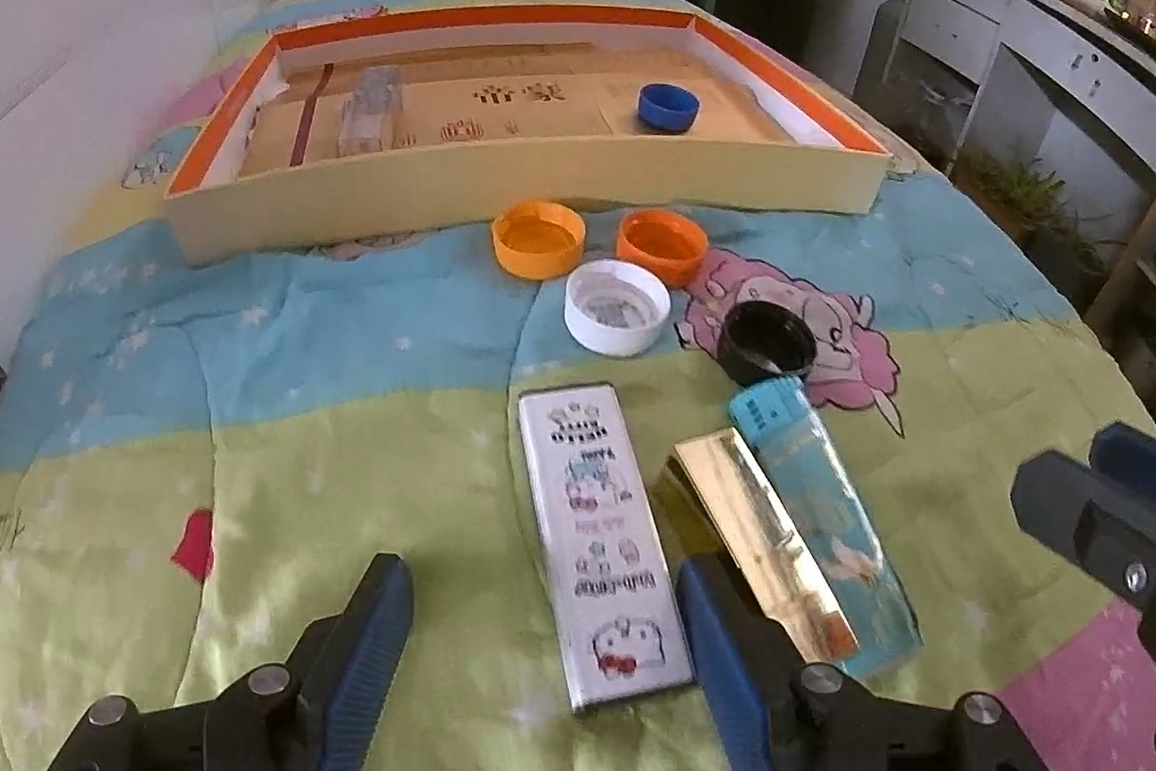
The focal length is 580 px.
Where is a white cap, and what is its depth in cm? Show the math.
Location: (613, 303)
Opposite edges: (565, 301), (668, 316)
Size in the image = sqrt((668 - 565)^2 + (316 - 301)^2) = 104 px
Actual size: about 3.1 cm
Distance = focal length * actual size / size in the image = 580 * 3.1 / 104 = 17.3 cm
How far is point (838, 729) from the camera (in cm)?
6.3
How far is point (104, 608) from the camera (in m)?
0.11
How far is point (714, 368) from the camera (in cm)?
16.5
